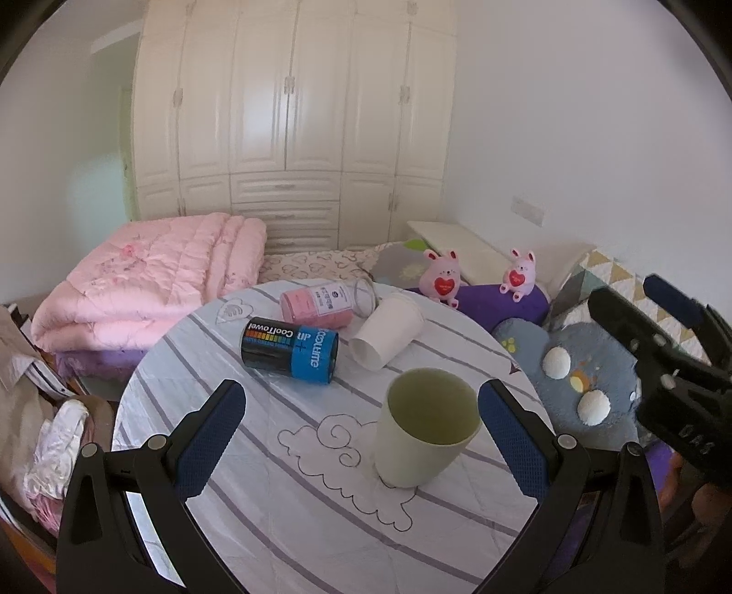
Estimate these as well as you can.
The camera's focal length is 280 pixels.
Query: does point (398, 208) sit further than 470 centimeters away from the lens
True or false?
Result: false
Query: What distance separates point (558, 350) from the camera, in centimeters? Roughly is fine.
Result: 64 centimeters
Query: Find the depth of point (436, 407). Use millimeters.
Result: 231 millimeters
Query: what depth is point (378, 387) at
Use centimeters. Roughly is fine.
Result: 33 centimeters
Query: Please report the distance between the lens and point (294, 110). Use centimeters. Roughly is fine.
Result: 151 centimeters
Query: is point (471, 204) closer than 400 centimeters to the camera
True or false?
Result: true
